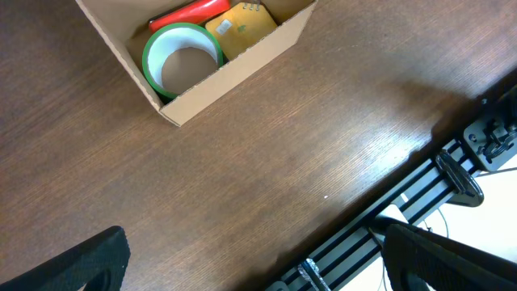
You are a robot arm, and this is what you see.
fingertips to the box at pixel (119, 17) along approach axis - 26 cm
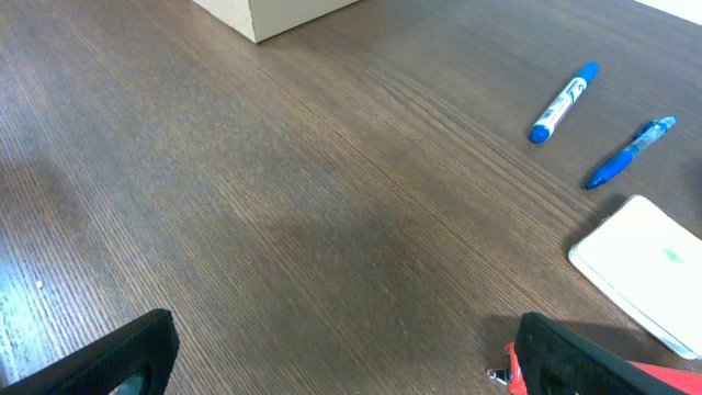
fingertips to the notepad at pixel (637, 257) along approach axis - 12 cm
